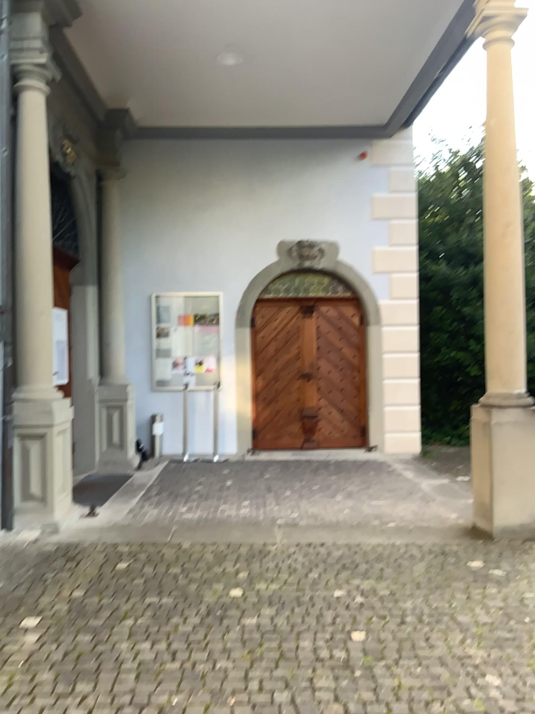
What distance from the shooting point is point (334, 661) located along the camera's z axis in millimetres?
2752

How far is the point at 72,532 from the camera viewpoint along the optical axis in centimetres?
455

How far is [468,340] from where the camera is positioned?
474 centimetres

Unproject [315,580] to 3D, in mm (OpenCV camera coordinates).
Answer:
(310, 1471, 3799)

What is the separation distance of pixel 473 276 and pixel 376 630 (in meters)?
2.79

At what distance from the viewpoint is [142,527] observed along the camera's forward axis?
4.81 meters

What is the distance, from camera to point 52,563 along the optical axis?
4004 mm

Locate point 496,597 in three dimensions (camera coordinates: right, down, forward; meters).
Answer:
(1.37, 1.48, 3.56)

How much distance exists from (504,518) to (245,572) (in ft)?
6.15

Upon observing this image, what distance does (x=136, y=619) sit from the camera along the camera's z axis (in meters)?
3.17

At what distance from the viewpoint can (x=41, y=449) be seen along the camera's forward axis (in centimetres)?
461

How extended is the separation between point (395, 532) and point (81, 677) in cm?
288

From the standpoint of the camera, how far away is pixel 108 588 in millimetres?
3596

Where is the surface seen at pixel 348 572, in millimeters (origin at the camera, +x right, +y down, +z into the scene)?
(545, 1478, 3961)

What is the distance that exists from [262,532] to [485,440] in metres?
1.88

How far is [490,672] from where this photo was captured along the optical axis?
2.68 meters
